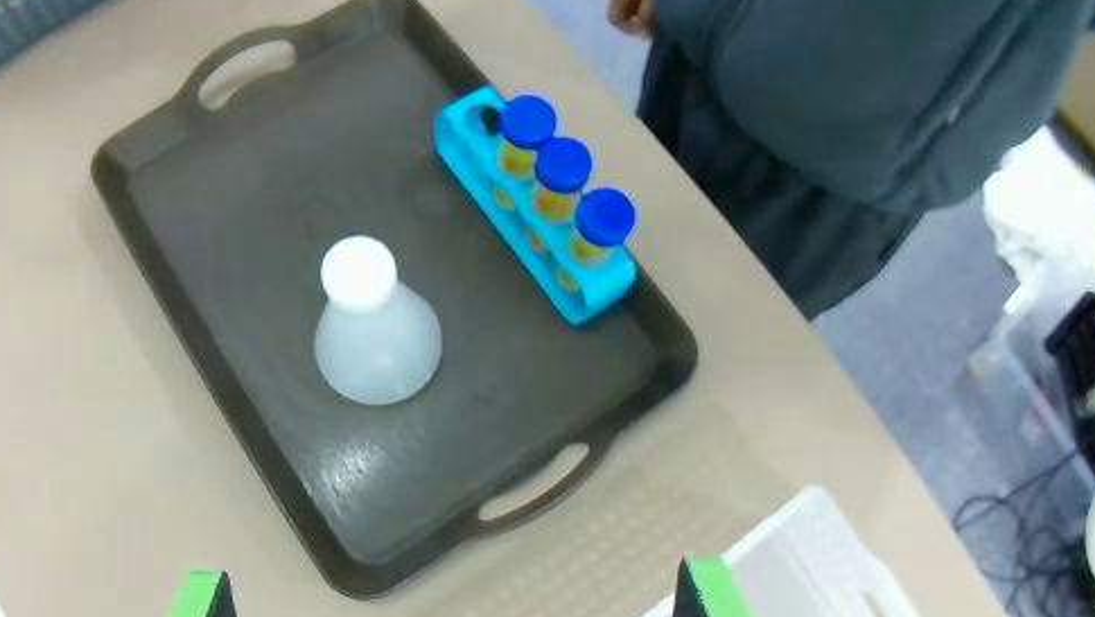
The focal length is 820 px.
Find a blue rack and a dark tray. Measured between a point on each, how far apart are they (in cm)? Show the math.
Blue rack: at (581, 290), depth ≈ 50.7 cm
Dark tray: at (229, 200), depth ≈ 58.5 cm
Gap across the image ≈ 25.5 cm
Depth gap = 58.5 - 50.7 = 7.8 cm
Straight-line distance = √(gap across the image² + depth gap²) = √(25.5² + 7.8²) = 26.7 cm
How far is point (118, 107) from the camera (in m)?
0.616
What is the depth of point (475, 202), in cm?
58.3
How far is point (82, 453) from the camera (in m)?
0.534
